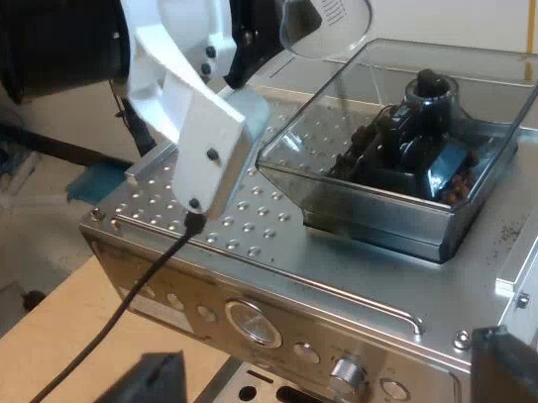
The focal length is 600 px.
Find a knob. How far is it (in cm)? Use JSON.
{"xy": [347, 375], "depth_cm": 36.5}
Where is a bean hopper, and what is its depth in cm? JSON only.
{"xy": [399, 218], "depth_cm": 34.0}
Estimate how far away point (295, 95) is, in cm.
53.0
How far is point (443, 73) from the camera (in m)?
0.441
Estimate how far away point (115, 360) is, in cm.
77.7
